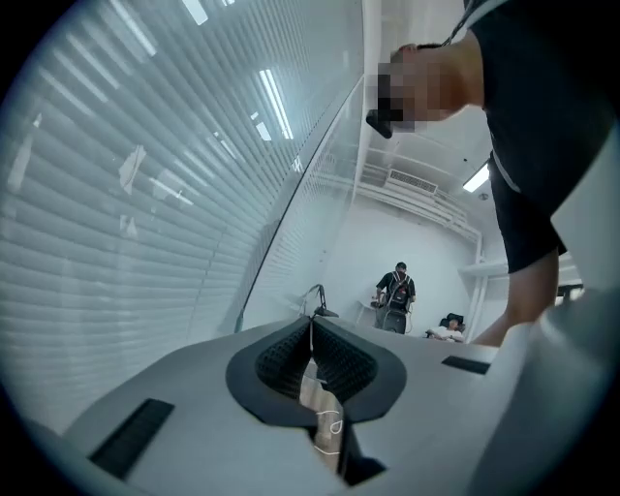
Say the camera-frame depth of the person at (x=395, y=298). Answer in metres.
Around 1.653m.
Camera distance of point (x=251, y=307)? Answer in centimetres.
I'd estimate 46.4cm.
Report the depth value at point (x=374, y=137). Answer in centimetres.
201.7cm, roughly.
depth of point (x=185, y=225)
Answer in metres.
Roughly 0.188m.
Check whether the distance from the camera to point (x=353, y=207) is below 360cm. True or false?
True.
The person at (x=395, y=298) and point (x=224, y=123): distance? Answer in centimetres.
About 212.2cm.
